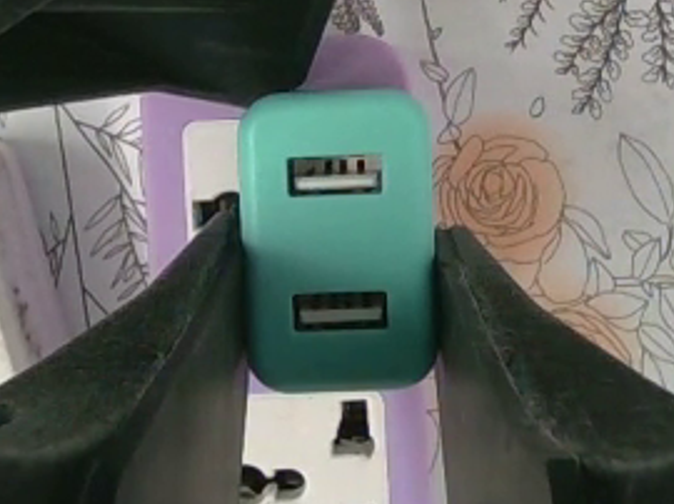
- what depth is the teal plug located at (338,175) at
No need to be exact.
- Approx. 13 centimetres
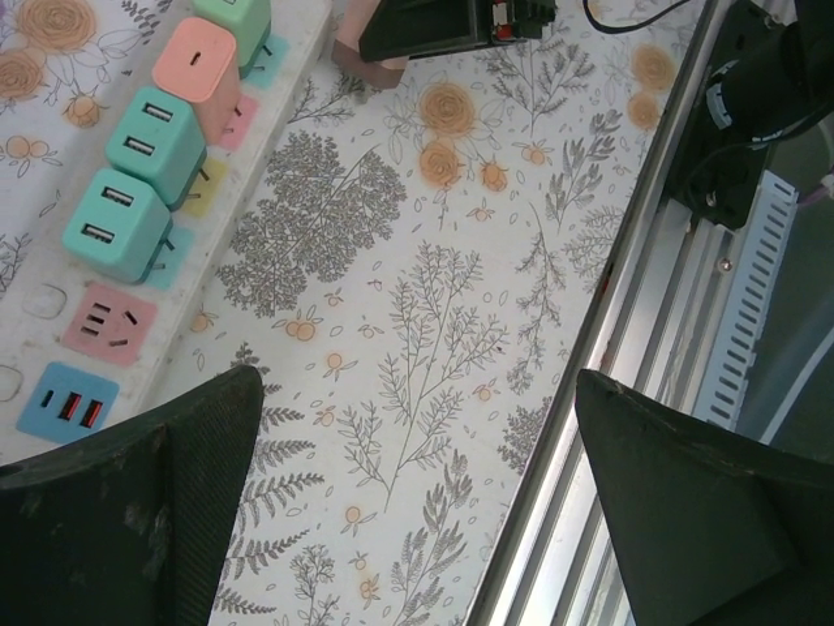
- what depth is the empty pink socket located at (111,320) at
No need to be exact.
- Approx. 25 centimetres
